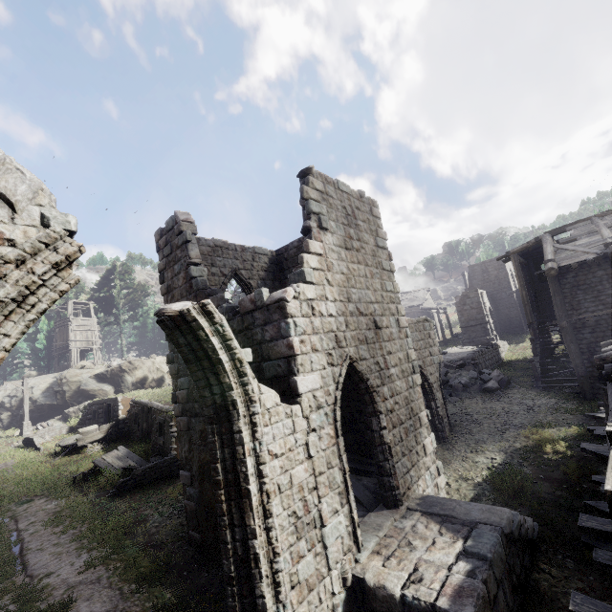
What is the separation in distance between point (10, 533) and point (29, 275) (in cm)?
1337

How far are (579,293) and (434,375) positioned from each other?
9.21 m

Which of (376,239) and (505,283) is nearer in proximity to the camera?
(376,239)

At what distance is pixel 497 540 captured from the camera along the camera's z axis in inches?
245

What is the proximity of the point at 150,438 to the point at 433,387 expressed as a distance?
54.8ft

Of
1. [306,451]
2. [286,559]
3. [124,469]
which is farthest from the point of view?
[124,469]

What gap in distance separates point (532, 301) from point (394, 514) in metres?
22.3

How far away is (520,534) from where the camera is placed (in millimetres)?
7324

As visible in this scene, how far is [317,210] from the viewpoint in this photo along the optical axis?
853 cm

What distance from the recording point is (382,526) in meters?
7.30

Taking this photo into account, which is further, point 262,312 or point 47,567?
point 47,567

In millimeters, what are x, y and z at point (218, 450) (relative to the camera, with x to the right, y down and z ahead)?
(-1462, 2421, 5113)

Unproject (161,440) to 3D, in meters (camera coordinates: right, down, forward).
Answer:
(-7.90, 7.33, 16.69)

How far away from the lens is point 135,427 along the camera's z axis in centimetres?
2081

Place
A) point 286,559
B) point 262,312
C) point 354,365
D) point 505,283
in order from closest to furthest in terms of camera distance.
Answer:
point 286,559, point 262,312, point 354,365, point 505,283

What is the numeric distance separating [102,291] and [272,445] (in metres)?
49.9

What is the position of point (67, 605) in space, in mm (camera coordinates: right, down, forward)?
(-5775, 7256, 7406)

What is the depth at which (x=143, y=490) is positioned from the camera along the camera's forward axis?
13.3m

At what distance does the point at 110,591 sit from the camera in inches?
304

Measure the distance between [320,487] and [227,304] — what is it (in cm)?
496

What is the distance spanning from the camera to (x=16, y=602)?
771 cm

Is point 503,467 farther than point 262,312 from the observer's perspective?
Yes

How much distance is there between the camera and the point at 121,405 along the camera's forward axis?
2311cm
